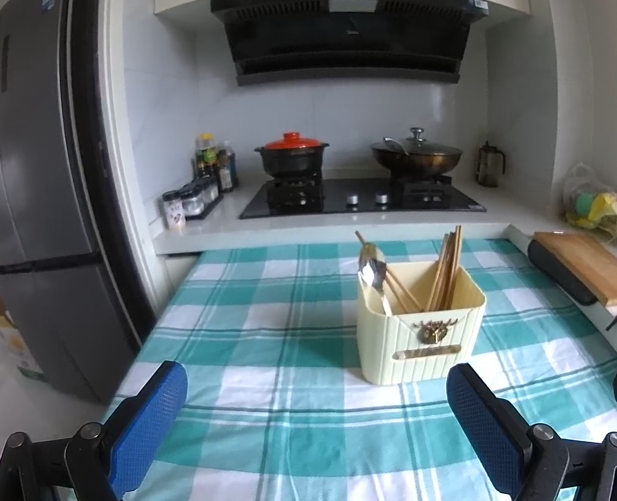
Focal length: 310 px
Of the cream ribbed utensil holder at 421,333 and the metal spoon at 372,270, nearest the camera position is the cream ribbed utensil holder.
Of the teal checked tablecloth at 298,411 and point 315,353, nearest the camera position is the teal checked tablecloth at 298,411.
Of point 114,46 and point 300,63, nearest the camera position is point 114,46.
Of point 446,291 and point 82,328, nearest the camera position is point 446,291.
The photo places point 176,54 at a depth of 91.4 cm.
In the real scene, the metal spoon at 372,270 and the cream ribbed utensil holder at 421,333 are separated by 11.9 cm, point to point.
Point 281,164 is at a depth of 97.5 cm.
The actual distance between point 114,46 and the teal checked tablecloth at 298,411 is close to 90.2 cm.
